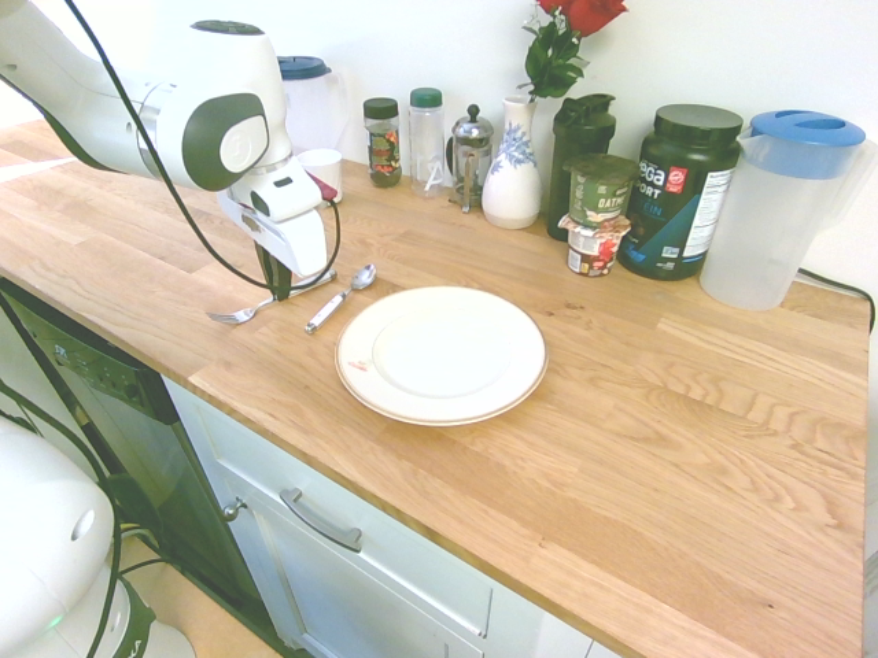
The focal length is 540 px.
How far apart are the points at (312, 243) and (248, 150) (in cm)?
13.1
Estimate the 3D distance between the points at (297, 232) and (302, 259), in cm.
3.4
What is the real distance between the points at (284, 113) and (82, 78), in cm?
18.1
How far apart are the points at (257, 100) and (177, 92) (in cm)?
7.1
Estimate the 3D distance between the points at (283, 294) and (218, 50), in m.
0.323
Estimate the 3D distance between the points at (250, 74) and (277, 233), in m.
0.175
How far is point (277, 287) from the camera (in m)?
0.729
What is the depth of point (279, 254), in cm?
65.3
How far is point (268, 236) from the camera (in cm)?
65.2
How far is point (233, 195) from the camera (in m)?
0.609
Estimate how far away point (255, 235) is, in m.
0.679
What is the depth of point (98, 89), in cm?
48.3
